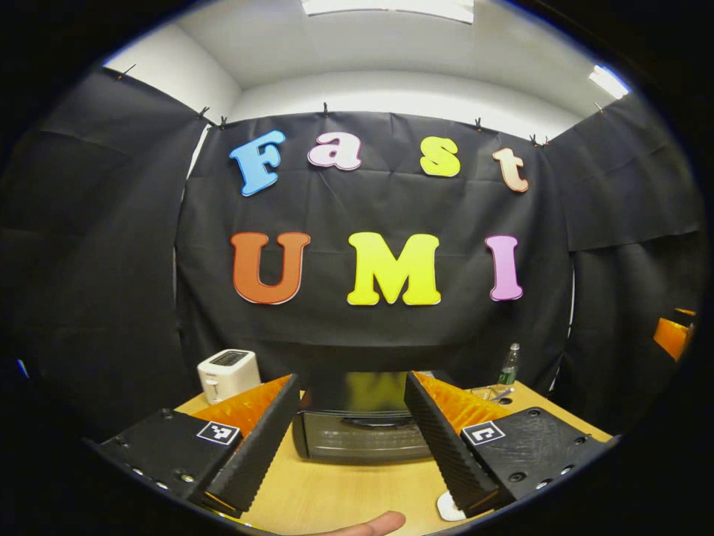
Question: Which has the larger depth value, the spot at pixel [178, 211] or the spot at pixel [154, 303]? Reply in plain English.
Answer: Depth comparison of the spot at pixel [178, 211] and the spot at pixel [154, 303]: the farther is the spot at pixel [178, 211].

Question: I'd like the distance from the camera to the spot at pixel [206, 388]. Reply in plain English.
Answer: Measured from the camera, the spot at pixel [206, 388] is 44.9 cm away.

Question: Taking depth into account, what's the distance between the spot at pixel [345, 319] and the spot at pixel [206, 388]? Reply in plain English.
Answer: As the crow flies, the spot at pixel [345, 319] to the spot at pixel [206, 388] is 52.5 cm.

